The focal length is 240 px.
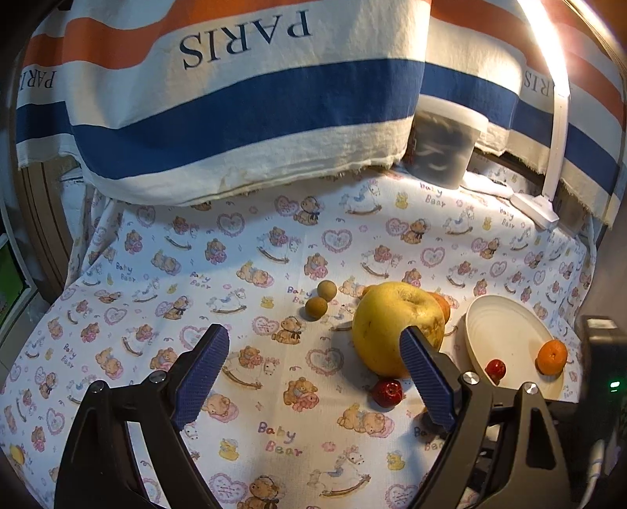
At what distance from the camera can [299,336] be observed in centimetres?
23.7

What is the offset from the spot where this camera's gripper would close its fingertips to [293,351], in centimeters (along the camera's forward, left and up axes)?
(9.1, 1.8, -5.2)

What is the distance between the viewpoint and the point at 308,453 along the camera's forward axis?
141mm

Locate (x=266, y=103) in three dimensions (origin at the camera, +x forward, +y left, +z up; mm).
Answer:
(176, 40, 139)

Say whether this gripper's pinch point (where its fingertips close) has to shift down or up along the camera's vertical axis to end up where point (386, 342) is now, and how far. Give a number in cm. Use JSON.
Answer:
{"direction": "down", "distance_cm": 2.9}

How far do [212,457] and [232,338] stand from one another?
0.12m

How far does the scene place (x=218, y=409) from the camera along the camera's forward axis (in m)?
0.16

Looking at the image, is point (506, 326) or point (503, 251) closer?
point (506, 326)

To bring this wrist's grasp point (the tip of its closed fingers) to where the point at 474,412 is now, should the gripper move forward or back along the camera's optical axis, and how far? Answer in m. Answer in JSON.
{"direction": "back", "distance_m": 0.081}

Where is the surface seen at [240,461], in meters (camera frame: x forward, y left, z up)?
(0.128, 0.054, -0.149)

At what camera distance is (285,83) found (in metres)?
0.17

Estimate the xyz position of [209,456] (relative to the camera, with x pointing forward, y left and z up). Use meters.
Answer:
(0.125, 0.078, -0.148)

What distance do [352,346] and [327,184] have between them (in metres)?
0.17

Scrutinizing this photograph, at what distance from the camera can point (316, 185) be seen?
0.825ft

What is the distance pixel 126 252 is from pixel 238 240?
17.7 cm

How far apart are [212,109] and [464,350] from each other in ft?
1.22

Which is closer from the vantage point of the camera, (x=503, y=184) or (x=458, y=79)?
(x=458, y=79)

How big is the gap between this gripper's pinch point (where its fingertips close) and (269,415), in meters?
0.10

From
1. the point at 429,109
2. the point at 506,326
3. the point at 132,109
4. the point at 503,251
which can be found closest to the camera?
the point at 132,109

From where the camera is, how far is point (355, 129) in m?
0.19

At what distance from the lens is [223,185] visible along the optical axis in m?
0.20

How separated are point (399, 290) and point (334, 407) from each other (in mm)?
117

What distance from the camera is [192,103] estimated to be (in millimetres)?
166

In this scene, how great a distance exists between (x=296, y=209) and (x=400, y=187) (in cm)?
12.1

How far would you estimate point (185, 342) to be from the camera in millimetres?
208

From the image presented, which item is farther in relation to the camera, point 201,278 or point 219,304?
point 201,278

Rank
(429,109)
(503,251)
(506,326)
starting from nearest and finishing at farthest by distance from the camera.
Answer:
(429,109) < (506,326) < (503,251)
